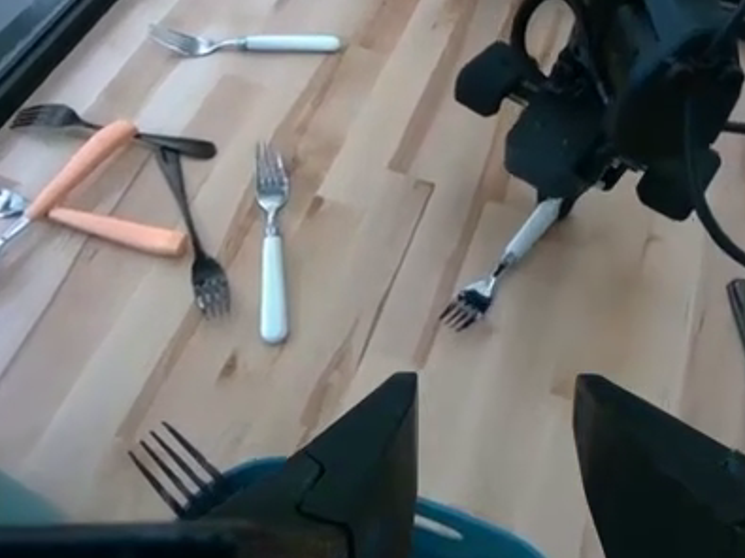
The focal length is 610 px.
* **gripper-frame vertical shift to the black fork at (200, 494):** 12.1 cm down
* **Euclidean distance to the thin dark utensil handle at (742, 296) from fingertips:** 42.0 cm
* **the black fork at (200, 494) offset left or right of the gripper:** 11.8 cm to the left
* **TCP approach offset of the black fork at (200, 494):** 12.6 cm
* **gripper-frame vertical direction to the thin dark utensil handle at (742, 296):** down
